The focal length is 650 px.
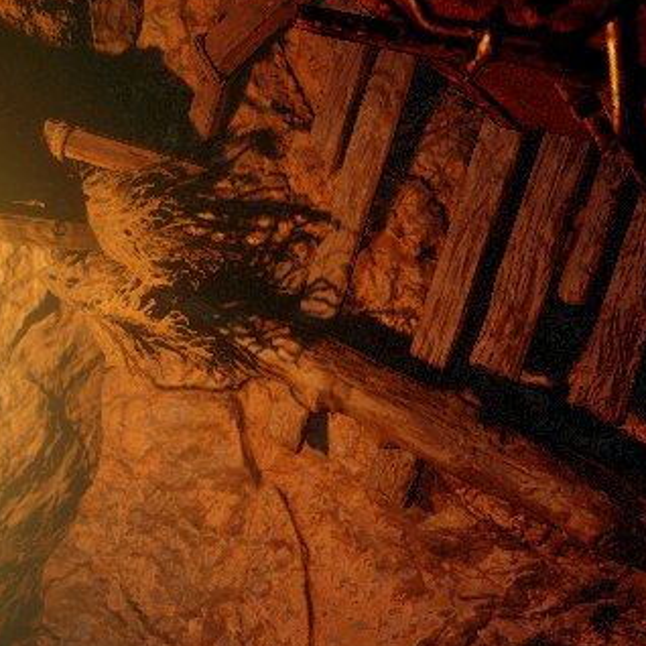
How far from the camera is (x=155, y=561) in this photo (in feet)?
15.4

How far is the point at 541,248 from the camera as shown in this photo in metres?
3.03

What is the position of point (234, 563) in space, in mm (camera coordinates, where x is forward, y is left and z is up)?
(4452, 571, -1552)

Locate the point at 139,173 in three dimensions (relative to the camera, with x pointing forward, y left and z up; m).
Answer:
(3.47, 0.99, 0.82)

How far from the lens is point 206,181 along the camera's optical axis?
3648mm

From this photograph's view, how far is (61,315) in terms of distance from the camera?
404 centimetres

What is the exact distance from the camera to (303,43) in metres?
3.71

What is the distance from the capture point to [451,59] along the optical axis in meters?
0.79

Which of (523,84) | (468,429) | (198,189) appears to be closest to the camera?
(523,84)

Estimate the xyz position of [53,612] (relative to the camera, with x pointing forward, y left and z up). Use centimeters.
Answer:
(520, 202, -215)

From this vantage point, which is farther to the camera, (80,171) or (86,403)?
(86,403)

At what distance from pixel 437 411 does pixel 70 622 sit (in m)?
3.74

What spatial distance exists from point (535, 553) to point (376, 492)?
0.90 metres

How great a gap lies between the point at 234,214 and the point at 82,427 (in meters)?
1.99

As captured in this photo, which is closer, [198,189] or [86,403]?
[198,189]

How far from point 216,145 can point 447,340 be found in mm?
1767

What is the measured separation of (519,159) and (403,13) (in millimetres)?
2378

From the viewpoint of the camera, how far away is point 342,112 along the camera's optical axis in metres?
3.53

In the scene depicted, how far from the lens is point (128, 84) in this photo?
388cm

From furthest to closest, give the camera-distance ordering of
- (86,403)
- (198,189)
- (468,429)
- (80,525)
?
(80,525), (86,403), (198,189), (468,429)

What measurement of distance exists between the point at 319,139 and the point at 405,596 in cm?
263

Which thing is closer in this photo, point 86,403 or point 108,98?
point 108,98

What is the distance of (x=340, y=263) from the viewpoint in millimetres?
3578
